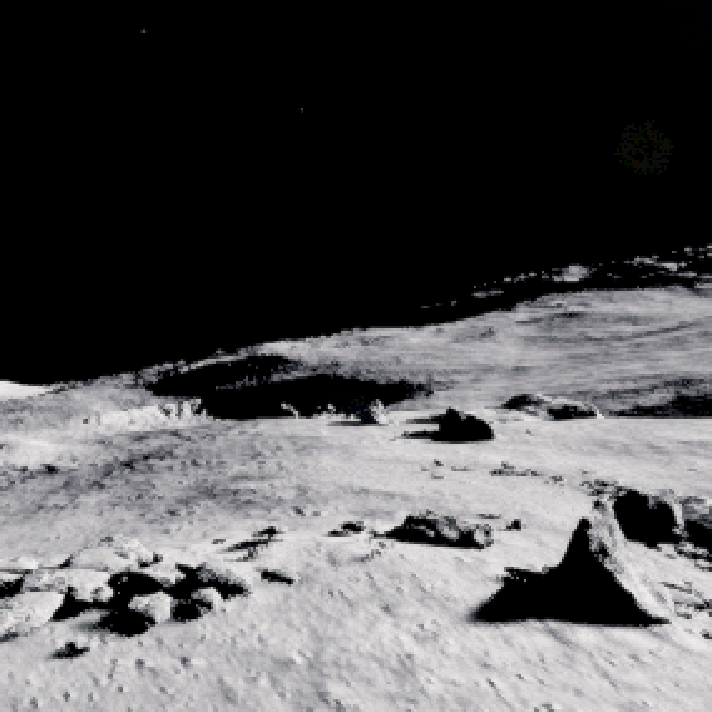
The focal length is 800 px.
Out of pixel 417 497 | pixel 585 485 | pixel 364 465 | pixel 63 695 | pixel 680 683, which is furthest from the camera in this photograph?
pixel 364 465

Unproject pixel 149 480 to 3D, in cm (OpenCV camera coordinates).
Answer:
(-1300, 824, 5899)

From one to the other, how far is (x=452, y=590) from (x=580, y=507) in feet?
69.4

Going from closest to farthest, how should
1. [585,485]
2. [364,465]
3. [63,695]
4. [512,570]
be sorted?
[63,695]
[512,570]
[585,485]
[364,465]

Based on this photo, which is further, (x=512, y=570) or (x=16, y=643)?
(x=512, y=570)

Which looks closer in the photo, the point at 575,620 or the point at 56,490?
the point at 575,620

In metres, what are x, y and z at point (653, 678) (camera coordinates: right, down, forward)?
(6.92, 7.46, 18.23)

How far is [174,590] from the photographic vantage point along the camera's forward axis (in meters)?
22.5

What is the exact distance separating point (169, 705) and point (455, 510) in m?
22.8

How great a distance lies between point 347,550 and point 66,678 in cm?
1023

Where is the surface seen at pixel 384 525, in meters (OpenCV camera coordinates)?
(1.51, 6.86, 33.64)

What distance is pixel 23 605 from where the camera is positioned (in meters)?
19.5

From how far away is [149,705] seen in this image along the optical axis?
16.7 m

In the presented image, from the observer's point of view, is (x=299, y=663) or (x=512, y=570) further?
(x=512, y=570)

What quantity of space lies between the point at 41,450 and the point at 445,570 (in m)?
72.6

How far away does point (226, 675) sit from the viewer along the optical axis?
1790 centimetres

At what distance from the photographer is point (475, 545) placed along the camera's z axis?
93.0 ft

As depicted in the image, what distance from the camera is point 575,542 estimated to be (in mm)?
23181

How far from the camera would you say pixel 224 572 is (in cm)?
2261

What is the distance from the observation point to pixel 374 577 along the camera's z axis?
23639 millimetres

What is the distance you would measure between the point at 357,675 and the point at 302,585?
16.7 feet

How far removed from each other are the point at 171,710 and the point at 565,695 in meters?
7.78

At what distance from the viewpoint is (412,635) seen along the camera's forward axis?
65.8 feet
